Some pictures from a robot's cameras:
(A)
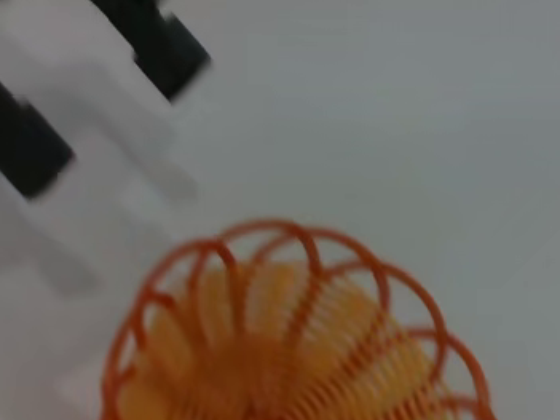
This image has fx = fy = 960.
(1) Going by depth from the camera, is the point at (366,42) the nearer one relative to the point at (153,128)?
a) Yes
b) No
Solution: b
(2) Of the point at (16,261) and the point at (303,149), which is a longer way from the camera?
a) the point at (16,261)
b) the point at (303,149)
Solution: b
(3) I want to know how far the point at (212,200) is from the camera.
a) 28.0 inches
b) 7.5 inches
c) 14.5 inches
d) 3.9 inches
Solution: c
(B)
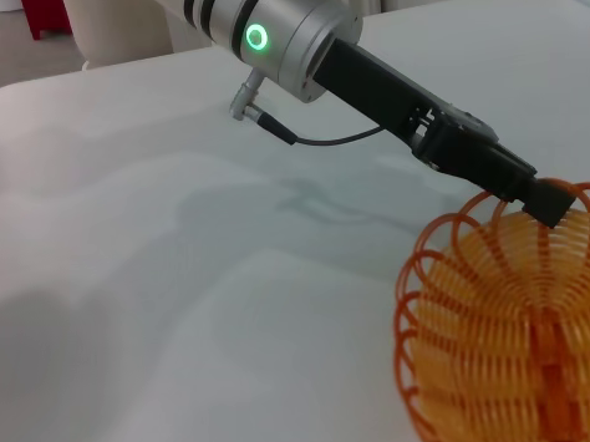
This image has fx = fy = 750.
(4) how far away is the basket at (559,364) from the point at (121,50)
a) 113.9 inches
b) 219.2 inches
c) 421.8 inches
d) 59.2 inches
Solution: d
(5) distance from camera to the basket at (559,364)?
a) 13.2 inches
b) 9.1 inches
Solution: a
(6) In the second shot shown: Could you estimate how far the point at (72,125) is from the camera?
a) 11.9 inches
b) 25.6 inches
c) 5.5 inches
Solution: b
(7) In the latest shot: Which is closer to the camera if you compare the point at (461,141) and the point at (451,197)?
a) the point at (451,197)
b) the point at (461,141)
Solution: b
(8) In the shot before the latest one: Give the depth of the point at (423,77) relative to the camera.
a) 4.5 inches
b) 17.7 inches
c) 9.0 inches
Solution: b
